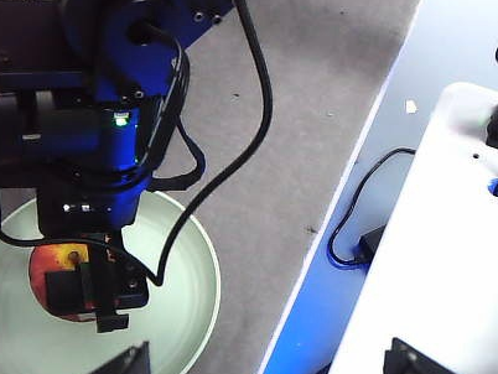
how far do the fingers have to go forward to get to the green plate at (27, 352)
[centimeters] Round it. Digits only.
27
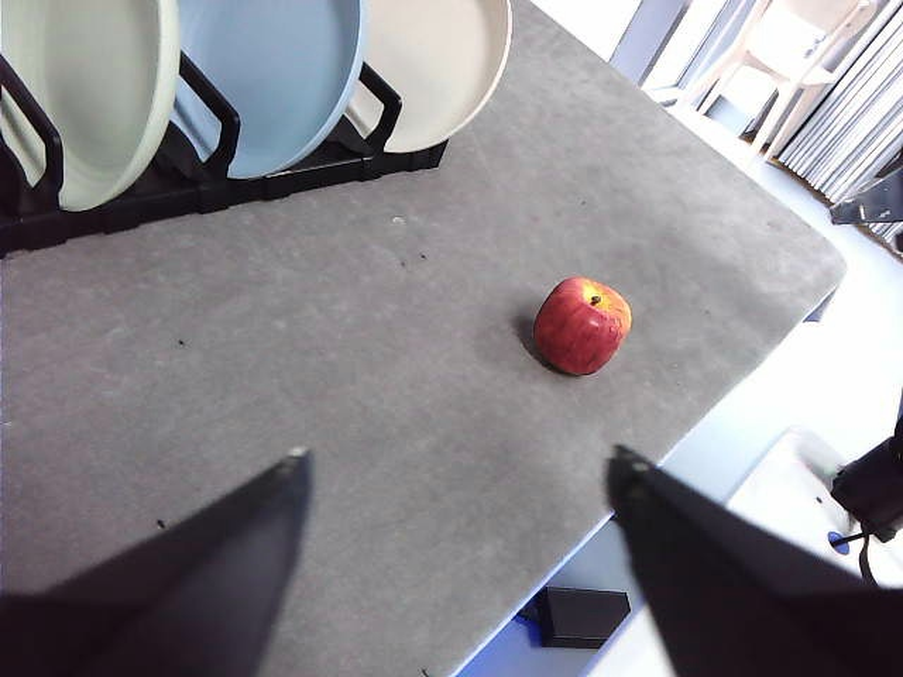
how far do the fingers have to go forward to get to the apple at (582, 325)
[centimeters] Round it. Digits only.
33
